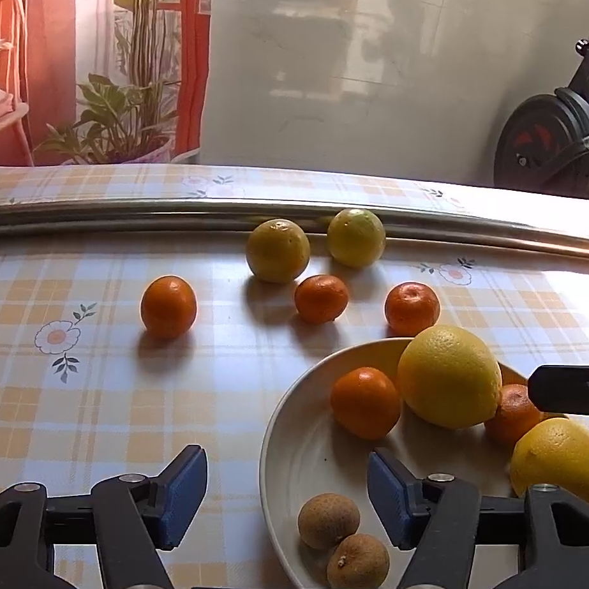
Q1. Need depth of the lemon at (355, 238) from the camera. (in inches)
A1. I'd say 13.9 in.

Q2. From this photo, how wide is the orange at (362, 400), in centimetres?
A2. Approximately 4.0 cm.

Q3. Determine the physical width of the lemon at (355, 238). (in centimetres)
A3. The lemon at (355, 238): about 4.5 cm.

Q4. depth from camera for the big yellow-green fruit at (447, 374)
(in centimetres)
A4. Somewhere near 24.2 cm.

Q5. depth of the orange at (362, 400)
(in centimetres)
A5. I'd estimate 24.7 cm.

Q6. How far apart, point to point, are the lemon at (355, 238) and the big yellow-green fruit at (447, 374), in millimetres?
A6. Around 151 mm.

